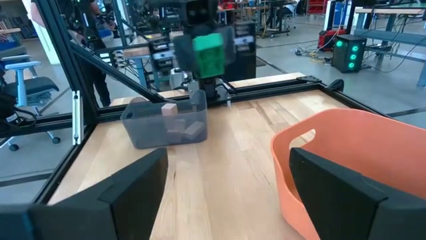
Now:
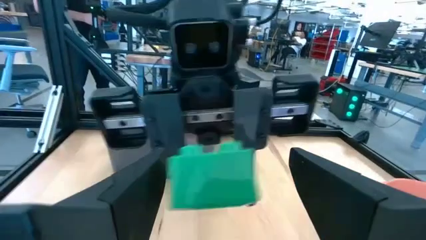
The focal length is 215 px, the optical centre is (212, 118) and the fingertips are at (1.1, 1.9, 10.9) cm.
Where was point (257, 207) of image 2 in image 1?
[244, 152]
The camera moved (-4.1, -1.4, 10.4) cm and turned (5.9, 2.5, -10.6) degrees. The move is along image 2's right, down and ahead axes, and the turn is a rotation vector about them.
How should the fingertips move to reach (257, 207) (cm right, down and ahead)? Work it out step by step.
Match in image 1: (244, 152)
Lens distortion: small
Without the rotation = (244, 152) rotated by (-5.9, -2.5, 10.6) degrees = (226, 179)
Shift in x = 226 - 257 = -31 px
Pixels from centre = 226 - 212 = 14 px
Depth = (focal length · move right - pixels from centre · move ahead) / shift = (215 · (-4.1) - 14 · 10.4) / (-31) = (-881.5 - 145.6) / (-31) = -1027.1 / (-31) = 33.1 cm
Right of the camera = (x - centre x) · depth / focal length = (257 - 212) · 33.1 / 215 = 6.9 cm
Down from the camera = (y - centre y) · depth / focal length = (207 - 118) · 33.1 / 215 = 13.7 cm
From the fingertips = (right, down, depth) - fingertips = (6.9, 13.7, 33.1) - (1.1, 1.9, 10.9) = (5.8, 11.8, 22.2) cm
Is that point where the fingertips would close? no
